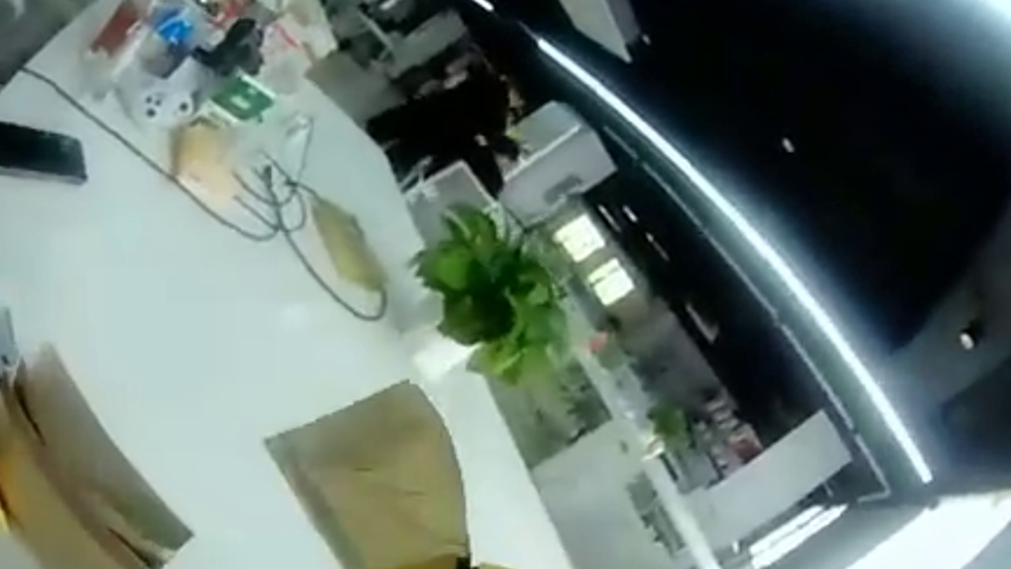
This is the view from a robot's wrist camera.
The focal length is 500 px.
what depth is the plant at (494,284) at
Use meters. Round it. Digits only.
0.86
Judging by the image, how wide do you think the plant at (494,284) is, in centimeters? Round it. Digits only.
20
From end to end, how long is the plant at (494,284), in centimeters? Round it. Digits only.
33
